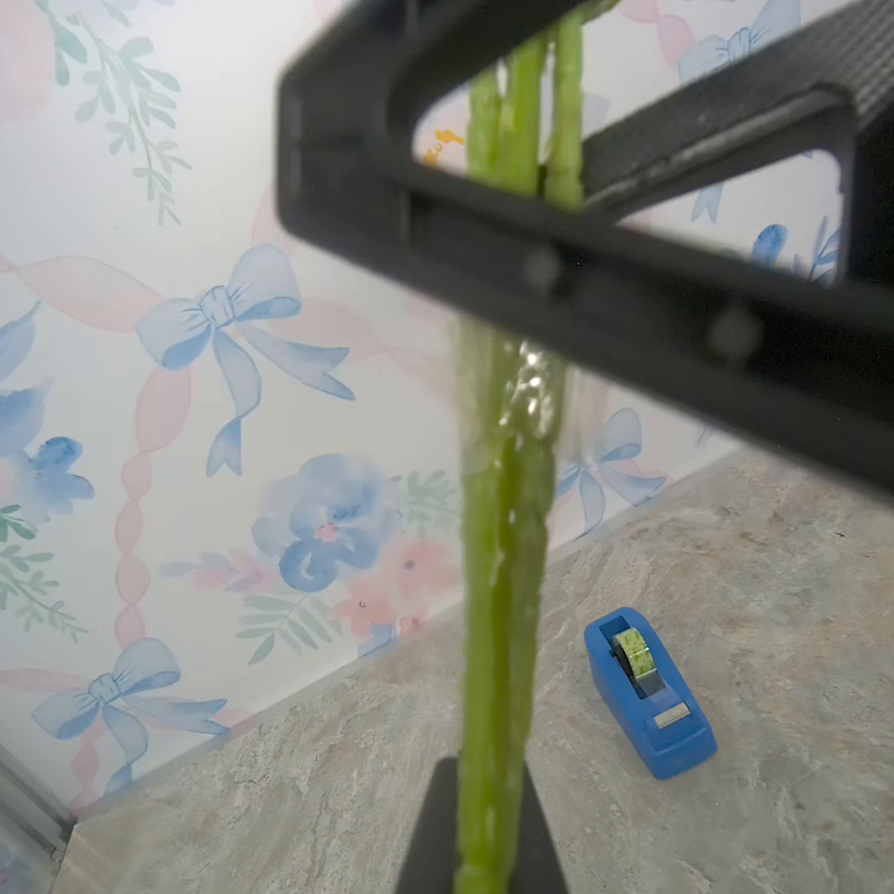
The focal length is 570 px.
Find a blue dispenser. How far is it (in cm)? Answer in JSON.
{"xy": [649, 704], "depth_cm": 42.5}
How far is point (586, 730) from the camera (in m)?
0.461
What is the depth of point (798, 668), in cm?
44.4
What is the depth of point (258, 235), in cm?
49.1
